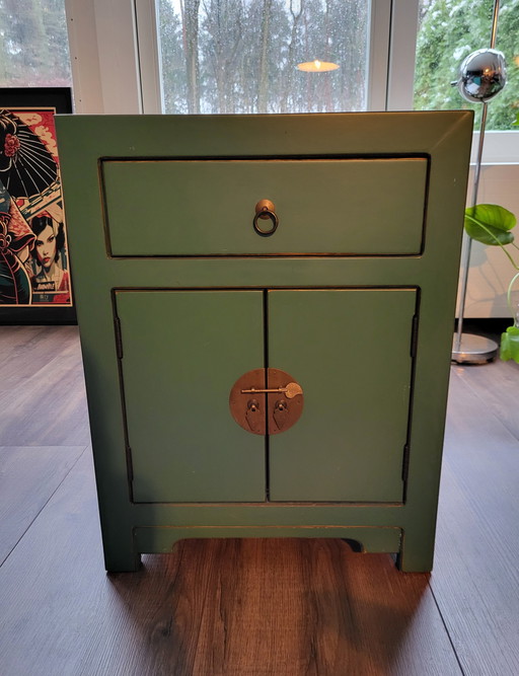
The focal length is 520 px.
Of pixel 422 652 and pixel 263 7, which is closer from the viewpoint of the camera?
pixel 422 652

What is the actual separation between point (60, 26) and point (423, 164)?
85.2 inches

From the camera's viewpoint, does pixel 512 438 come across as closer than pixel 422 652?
No

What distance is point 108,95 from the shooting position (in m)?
2.20

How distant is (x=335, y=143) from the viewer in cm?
78

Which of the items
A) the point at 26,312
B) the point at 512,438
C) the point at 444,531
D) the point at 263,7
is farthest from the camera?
the point at 26,312

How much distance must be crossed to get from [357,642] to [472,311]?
1.84m

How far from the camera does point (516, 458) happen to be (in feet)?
4.51

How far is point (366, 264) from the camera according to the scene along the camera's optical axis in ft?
2.71

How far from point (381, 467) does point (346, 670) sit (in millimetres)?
316

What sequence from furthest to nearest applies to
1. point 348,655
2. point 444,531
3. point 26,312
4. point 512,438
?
point 26,312 > point 512,438 > point 444,531 > point 348,655

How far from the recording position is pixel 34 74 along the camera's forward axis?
235 cm

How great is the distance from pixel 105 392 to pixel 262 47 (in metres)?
1.83

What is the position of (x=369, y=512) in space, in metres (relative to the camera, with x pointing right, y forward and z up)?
(0.20, 0.94, -0.32)

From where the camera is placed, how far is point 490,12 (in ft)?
7.33

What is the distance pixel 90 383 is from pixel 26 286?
6.12 feet

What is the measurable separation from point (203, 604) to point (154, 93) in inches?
79.6

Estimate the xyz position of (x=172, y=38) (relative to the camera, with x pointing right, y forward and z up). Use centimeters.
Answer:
(-36, 216, 124)

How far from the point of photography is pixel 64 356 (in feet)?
7.14

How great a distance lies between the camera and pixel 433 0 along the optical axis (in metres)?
2.21

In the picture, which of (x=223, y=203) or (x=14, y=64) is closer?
(x=223, y=203)

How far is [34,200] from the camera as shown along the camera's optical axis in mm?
2432

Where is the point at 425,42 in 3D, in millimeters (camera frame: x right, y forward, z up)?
(713, 2238, 1273)
